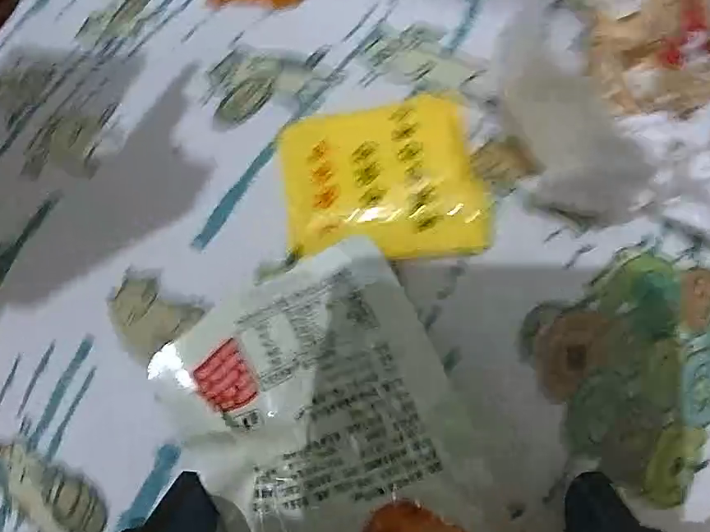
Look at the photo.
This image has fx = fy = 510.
Q: Compared with the spot now at the image centre, does the crumpled stained tissue slip out of the picture later or earlier when the camera turns left?
A: earlier
Q: Which way does the yellow packet seen at (382, 172) slide in the picture if it's pulled toward the crumpled stained tissue, left or right?
A: right
Q: With image rows numbered from the top starting at zero, is the row number of the yellow packet seen at (382, 172) smaller than that of the crumpled stained tissue?
A: no
